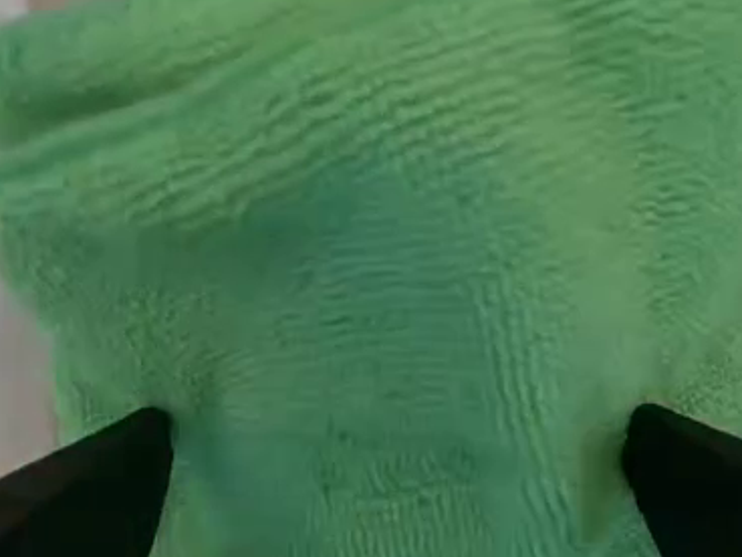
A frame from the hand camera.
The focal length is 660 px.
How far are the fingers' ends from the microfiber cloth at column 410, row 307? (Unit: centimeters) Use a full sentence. From the fingertips, the distance to the microfiber cloth at column 410, row 307 comes to 2.2cm.
